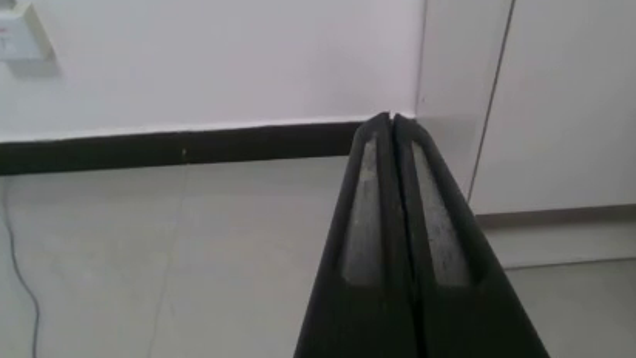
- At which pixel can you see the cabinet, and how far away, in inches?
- (599, 23), 18.8 inches
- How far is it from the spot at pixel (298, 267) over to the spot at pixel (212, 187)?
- It comes to 8.9 inches.
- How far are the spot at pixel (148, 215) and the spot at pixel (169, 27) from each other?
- I get 12.6 inches.
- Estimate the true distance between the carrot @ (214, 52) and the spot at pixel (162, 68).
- I can't find the carrot in this picture.
